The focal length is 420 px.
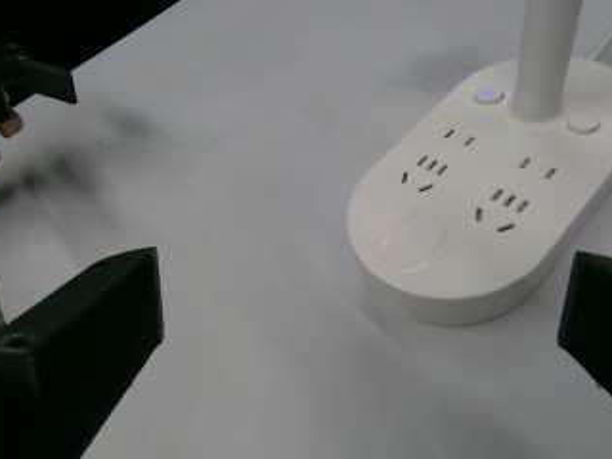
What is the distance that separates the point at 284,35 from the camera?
408 mm

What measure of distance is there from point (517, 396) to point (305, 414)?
0.09 m

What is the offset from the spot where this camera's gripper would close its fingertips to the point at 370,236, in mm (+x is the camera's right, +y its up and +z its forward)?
(20, 3, 91)

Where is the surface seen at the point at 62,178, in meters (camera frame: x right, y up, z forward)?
(-0.218, 0.045, 0.376)

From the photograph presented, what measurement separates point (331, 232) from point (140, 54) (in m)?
0.37

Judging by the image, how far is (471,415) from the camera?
17.1 centimetres

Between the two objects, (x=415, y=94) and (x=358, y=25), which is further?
(x=358, y=25)

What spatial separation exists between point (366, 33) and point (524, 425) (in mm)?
324

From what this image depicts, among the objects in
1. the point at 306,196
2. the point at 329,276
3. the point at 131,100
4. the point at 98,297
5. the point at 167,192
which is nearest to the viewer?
the point at 98,297

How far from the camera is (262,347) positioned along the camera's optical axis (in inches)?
8.65

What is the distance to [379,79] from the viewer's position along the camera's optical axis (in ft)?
1.05

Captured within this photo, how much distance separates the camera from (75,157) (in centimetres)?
39.0

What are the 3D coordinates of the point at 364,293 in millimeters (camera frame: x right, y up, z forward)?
(31, -34, 219)

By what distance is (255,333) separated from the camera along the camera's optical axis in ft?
0.74

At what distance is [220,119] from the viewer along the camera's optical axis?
0.35m

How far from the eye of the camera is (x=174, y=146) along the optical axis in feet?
1.16

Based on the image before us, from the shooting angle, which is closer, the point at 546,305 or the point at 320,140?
the point at 546,305

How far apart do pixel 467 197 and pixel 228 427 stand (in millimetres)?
160

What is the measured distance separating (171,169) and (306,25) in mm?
199

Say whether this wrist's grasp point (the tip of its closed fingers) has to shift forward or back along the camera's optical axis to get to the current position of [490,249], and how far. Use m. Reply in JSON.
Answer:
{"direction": "forward", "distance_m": 0.068}

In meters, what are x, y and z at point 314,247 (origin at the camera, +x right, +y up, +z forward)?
(0.005, -0.011, 0.247)

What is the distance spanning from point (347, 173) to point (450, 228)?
9.8cm

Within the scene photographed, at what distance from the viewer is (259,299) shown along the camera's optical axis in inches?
9.37

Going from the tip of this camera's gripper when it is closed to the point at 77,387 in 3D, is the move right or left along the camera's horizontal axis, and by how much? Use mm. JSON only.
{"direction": "left", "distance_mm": 48}

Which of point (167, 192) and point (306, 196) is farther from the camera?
point (167, 192)

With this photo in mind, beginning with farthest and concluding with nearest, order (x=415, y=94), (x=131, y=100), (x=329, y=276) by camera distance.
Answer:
(x=131, y=100), (x=415, y=94), (x=329, y=276)

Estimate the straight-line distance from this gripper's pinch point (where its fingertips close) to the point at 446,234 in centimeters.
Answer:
9.5
